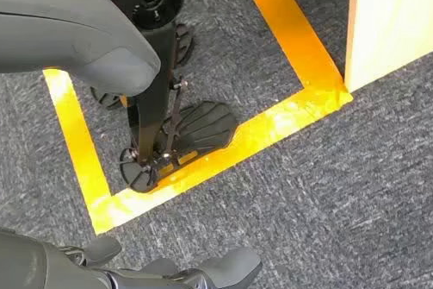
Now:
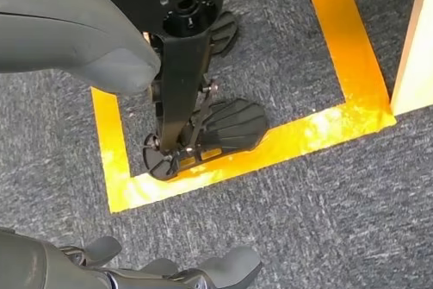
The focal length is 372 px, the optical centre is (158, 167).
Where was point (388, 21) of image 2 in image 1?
[327, 11]
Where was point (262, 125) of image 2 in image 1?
[231, 122]
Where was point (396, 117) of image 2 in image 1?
[352, 94]
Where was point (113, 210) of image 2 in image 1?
[98, 232]
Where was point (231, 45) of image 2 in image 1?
[188, 54]
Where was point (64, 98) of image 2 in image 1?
[31, 131]
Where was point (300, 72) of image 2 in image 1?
[257, 68]
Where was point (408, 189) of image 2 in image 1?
[376, 156]
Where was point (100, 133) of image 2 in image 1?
[73, 158]
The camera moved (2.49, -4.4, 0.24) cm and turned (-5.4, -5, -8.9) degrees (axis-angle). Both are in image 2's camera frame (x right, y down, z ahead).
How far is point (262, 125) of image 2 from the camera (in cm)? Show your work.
In image 1: (231, 122)
Lens distortion: small
With the camera's turn undone = (231, 122) rotated by (5.4, 5, 8.9) degrees = (276, 100)
Parallax in y = 100 − 125 = -25 px
Pixels from centre = 100 − 167 = -67 px
Depth = (focal length × move down − pixels from centre × move ahead) ÷ parallax = (372 × (-4.4) − (-67) × 0.24) ÷ (-25) = (-1636.8 − (-16.08)) ÷ (-25) = -1620.72 ÷ (-25) = 64.8 cm
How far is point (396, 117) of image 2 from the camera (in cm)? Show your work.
In image 1: (352, 94)
Lens distortion: small
With the camera's turn undone = (352, 94) rotated by (5.4, 5, 8.9) degrees = (412, 88)
Parallax in y = 88 − 117 = -29 px
Pixels from centre = 88 − 167 = -79 px
Depth = (focal length × move down − pixels from centre × move ahead) ÷ parallax = (372 × (-4.4) − (-79) × 0.24) ÷ (-29) = (-1636.8 − (-18.96)) ÷ (-29) = -1617.84 ÷ (-29) = 55.8 cm
